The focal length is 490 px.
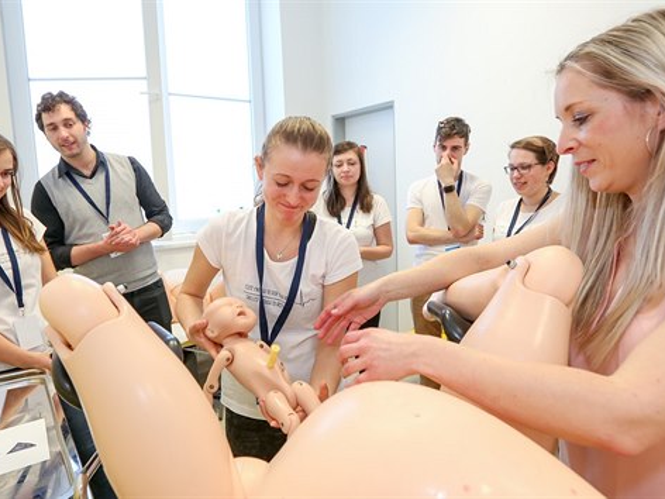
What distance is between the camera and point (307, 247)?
1.33m

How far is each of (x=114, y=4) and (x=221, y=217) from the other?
345cm

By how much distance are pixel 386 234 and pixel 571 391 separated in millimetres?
2406

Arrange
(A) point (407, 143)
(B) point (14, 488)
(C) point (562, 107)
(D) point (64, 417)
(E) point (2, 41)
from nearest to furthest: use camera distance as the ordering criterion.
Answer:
(C) point (562, 107) → (B) point (14, 488) → (D) point (64, 417) → (E) point (2, 41) → (A) point (407, 143)

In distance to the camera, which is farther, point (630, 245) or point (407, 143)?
point (407, 143)

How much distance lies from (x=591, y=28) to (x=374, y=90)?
189cm

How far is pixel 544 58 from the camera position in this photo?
309cm

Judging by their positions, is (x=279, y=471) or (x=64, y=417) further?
(x=64, y=417)

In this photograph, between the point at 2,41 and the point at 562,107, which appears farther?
the point at 2,41

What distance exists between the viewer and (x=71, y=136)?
2241mm

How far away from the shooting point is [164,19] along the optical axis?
421cm

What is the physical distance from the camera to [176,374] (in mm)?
641

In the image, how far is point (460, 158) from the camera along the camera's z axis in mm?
2787

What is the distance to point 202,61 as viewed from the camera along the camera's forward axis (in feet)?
14.8

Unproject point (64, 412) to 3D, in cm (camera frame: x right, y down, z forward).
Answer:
(-73, 44, 135)

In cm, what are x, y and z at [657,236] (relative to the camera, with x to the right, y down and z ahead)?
(50, -2, 75)

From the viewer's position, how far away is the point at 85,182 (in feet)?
7.71

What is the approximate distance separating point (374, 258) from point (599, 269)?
82.0 inches

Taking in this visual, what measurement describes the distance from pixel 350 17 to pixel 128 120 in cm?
216

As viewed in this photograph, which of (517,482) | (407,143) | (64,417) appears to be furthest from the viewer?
(407,143)

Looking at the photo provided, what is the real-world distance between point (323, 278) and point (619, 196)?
28.6 inches

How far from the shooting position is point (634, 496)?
2.47 feet

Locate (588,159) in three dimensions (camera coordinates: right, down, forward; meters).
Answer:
(0.41, -0.14, 0.79)
